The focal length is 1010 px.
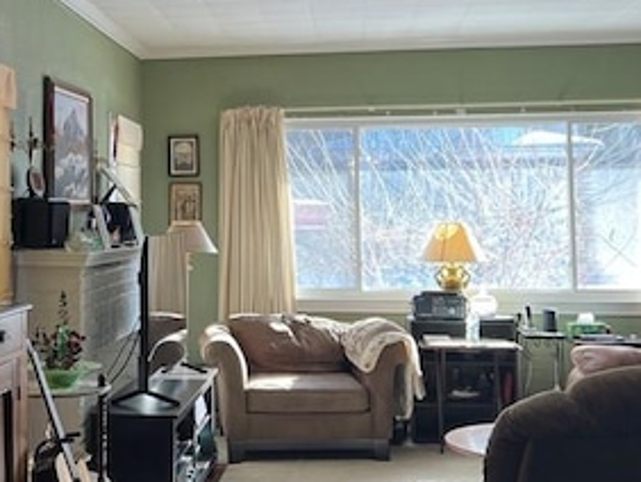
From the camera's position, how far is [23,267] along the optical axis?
4401 mm

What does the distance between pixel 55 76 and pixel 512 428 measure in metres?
3.55

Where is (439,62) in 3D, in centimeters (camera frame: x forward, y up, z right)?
(760, 132, 87)

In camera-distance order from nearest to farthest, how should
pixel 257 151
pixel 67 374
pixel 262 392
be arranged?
1. pixel 67 374
2. pixel 262 392
3. pixel 257 151

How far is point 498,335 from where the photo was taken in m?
6.99

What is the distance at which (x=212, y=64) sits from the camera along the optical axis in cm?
761

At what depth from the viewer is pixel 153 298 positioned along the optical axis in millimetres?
6902

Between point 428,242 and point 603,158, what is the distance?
144 centimetres

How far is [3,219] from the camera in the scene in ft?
14.1

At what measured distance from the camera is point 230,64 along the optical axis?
762 centimetres

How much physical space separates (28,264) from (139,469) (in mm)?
1017

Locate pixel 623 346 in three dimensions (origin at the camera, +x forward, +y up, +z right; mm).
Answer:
(6600, -626, 1817)

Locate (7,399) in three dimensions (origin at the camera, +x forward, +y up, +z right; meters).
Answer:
(3.08, -0.49, -0.97)

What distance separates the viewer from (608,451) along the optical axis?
2522 millimetres

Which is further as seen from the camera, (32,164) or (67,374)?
(32,164)

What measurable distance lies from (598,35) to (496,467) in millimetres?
5493

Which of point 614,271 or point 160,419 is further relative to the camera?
point 614,271

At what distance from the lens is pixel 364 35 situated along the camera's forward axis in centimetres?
724

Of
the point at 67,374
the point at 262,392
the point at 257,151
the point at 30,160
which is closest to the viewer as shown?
the point at 67,374

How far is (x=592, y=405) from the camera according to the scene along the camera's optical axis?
2.50 meters

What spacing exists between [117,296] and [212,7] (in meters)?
1.97

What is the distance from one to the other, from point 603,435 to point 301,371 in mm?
4123

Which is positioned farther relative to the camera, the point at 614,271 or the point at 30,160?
the point at 614,271
